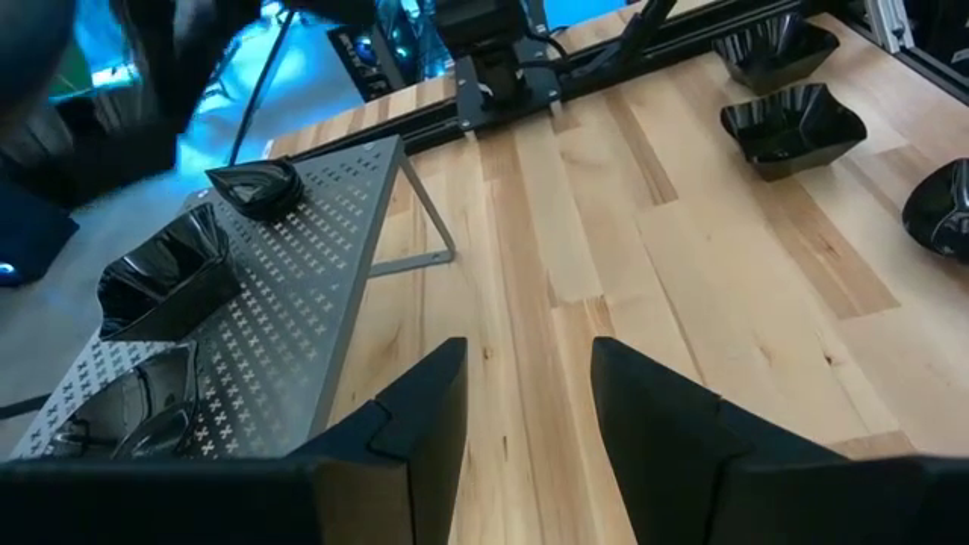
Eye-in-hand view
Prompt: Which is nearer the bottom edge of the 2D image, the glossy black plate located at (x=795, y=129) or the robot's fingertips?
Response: the robot's fingertips

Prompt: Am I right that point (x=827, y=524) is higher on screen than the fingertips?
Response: no

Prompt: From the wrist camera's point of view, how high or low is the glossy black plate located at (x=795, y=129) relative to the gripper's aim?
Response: up: 33 mm

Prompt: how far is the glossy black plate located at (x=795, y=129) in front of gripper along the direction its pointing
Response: 342 mm

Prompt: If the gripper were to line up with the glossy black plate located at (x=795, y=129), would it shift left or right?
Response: right

